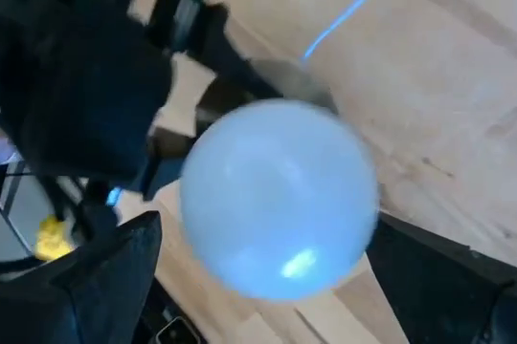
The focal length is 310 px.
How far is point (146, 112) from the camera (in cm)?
9.9
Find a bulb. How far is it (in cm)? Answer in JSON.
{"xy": [280, 199], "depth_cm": 8.6}
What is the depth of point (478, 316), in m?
0.06
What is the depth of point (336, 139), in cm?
9.1
